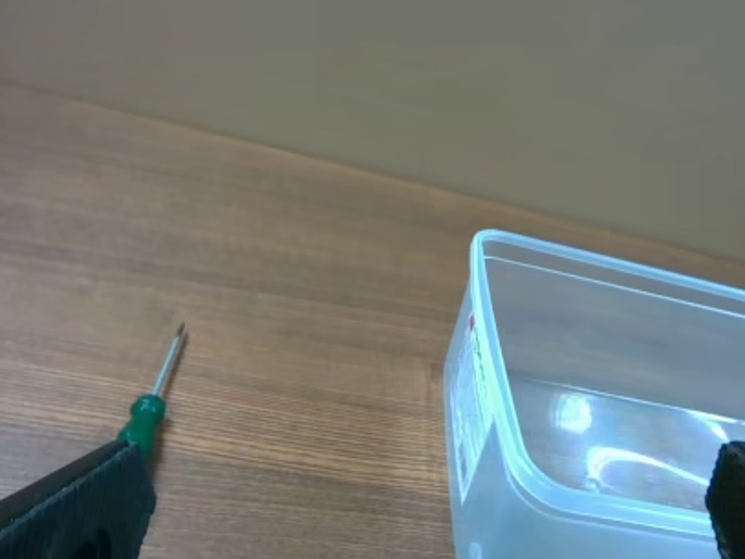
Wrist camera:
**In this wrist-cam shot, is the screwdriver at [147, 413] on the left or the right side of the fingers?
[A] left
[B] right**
A

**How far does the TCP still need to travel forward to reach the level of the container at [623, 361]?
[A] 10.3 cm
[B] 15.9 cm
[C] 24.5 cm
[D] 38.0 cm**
C

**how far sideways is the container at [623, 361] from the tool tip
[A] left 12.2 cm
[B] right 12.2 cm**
B

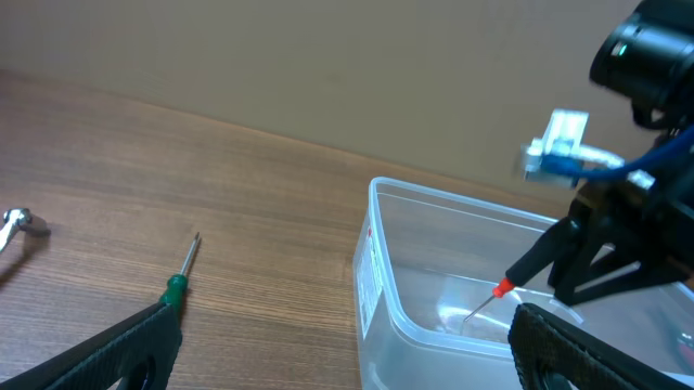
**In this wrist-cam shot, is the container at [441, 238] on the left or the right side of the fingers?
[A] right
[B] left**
A

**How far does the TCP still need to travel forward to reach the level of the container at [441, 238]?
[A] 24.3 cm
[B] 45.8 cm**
A

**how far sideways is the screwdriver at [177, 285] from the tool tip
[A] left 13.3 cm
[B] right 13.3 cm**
A

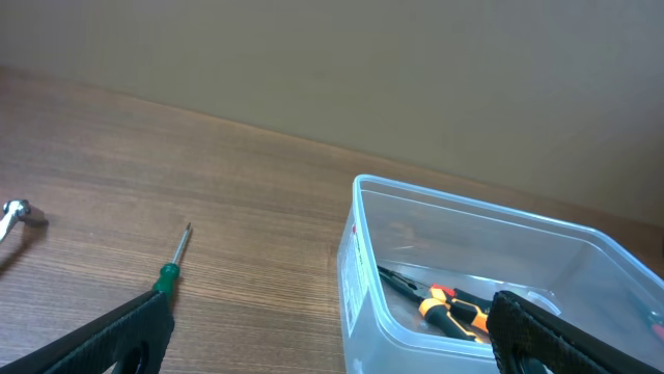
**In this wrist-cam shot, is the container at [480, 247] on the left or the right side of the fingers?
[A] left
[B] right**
B

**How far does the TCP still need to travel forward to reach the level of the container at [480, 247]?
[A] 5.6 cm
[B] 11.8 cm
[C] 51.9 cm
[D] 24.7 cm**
D

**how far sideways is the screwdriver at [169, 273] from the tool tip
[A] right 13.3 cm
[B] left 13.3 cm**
B

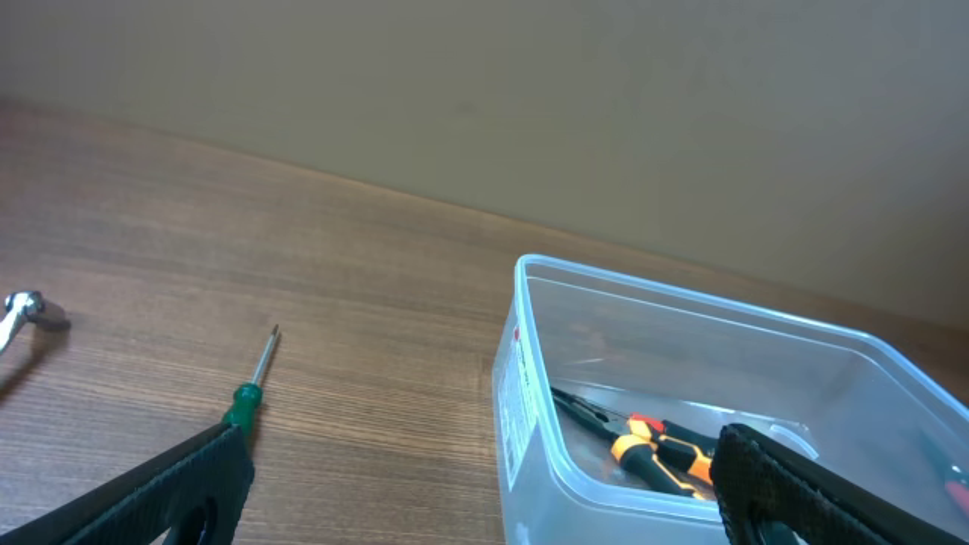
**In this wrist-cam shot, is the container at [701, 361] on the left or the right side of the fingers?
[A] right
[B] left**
A

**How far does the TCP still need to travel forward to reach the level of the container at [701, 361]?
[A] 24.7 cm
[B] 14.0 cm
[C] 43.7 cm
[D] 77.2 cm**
A

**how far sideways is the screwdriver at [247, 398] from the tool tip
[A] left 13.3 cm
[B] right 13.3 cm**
A

